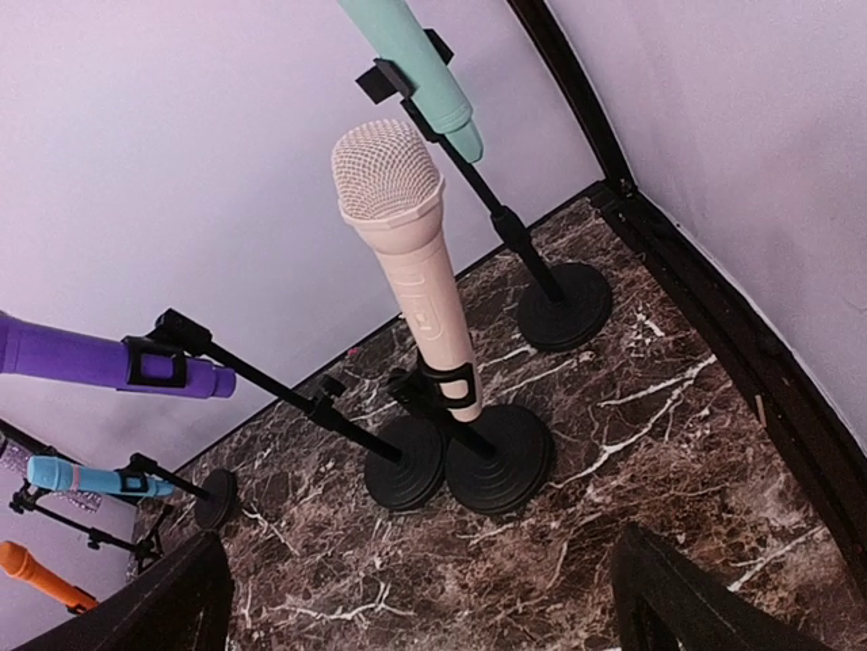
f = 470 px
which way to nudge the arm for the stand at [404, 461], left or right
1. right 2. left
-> 2. left
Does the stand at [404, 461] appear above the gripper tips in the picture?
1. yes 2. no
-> 1. yes
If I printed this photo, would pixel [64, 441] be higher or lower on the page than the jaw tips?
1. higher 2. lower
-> 1. higher
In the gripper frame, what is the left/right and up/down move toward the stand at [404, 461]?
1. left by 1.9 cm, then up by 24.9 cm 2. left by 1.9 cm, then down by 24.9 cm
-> 2. left by 1.9 cm, then down by 24.9 cm
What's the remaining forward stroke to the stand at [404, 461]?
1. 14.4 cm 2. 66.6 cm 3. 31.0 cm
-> 3. 31.0 cm
